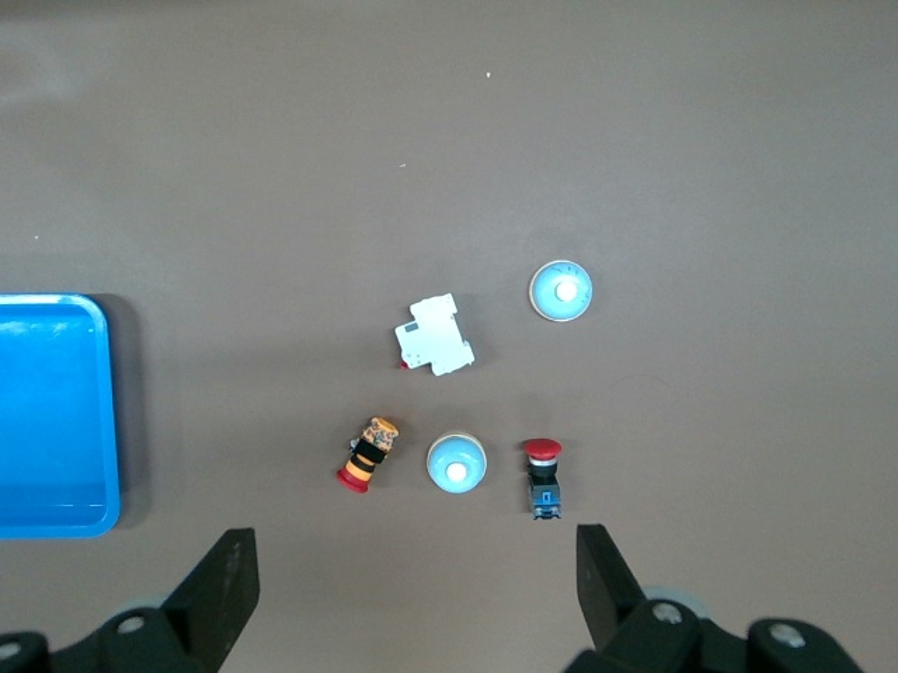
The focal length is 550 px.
remaining fingertip advance to the white plastic circuit breaker?
A. 39 cm
B. 80 cm
C. 19 cm
D. 9 cm
=> A
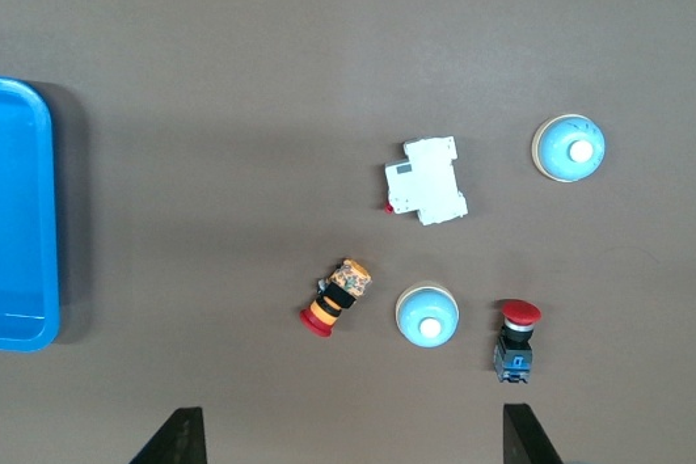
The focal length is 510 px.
remaining fingertip advance to the white plastic circuit breaker?
A. 11 cm
B. 18 cm
C. 31 cm
=> C
